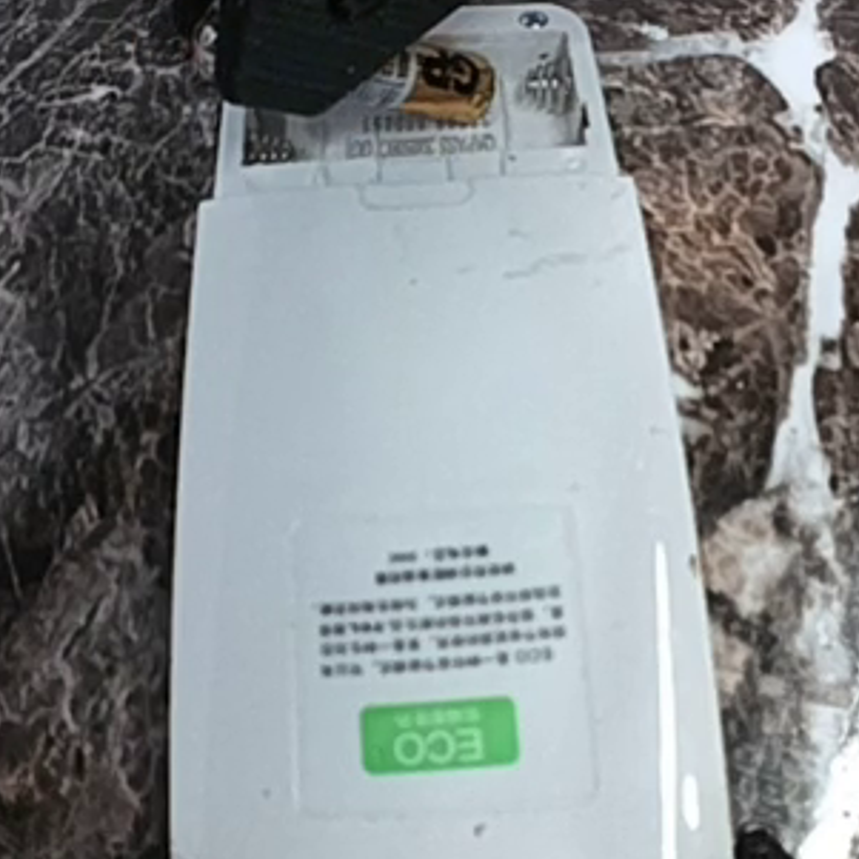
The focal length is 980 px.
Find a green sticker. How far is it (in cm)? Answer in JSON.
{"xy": [458, 734], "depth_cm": 8.7}
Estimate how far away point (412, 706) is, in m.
0.089
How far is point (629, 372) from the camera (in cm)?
10.4
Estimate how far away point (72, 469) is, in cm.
12.1
